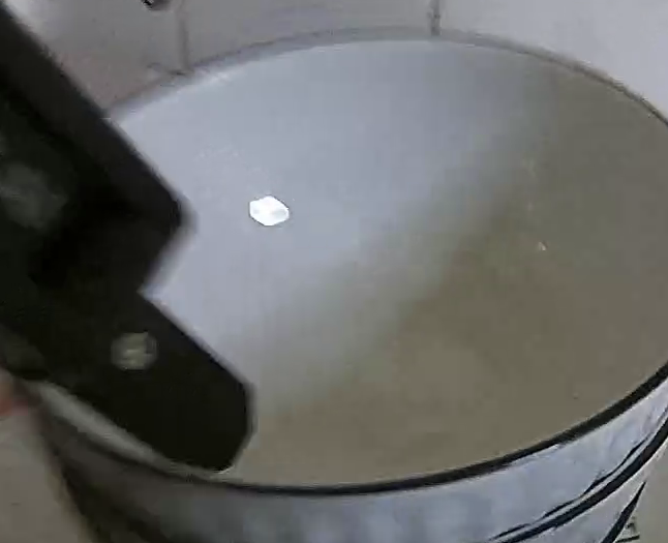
[INFO] lens-to-spot at (146,20) distance: 18.3 in.
[INFO] lens-to-spot at (218,174) distance: 6.6 in.
[INFO] lens-to-spot at (269,139) distance: 6.7 in.
